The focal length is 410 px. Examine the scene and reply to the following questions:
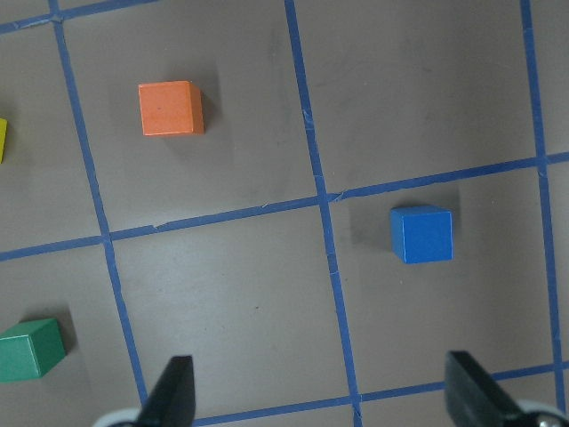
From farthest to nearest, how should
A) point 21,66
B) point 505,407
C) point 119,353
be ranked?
point 119,353, point 21,66, point 505,407

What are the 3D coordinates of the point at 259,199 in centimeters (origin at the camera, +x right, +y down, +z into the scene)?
(-3.4, -1.2, 45.0)

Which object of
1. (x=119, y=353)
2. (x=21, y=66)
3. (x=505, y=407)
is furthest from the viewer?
(x=119, y=353)

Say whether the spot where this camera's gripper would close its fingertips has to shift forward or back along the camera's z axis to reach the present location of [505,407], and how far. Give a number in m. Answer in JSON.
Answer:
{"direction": "back", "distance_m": 0.050}

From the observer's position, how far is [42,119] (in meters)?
0.442

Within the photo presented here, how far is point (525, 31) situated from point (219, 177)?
354 mm

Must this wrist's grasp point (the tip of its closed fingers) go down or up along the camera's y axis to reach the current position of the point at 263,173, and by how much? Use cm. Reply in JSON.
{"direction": "up", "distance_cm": 10.1}

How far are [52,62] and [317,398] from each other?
47.4cm

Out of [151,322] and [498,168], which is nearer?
[498,168]

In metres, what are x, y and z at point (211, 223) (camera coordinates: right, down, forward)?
(-0.087, 0.014, 0.455)

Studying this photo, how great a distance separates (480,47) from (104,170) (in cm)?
41.9

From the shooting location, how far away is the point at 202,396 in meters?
0.484

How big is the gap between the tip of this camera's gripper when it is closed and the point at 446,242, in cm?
28.2

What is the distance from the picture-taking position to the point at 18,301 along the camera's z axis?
0.471m

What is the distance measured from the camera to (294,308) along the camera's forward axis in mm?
467

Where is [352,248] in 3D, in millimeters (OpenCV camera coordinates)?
(69, 42, 456)

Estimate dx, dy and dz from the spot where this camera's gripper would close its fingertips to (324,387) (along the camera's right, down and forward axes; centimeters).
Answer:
(2.9, 14.6, 32.0)

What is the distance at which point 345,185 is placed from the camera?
1.464 ft

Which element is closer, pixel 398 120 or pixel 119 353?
pixel 398 120

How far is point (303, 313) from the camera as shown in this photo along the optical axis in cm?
46.7

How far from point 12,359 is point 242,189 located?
30.0 cm

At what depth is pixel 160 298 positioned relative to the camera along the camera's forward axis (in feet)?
1.536

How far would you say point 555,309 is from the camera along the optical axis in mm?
462

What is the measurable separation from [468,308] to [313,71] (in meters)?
0.312

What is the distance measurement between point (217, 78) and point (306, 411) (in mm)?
391

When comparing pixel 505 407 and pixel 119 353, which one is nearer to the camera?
pixel 505 407

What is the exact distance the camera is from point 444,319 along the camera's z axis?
0.465 meters
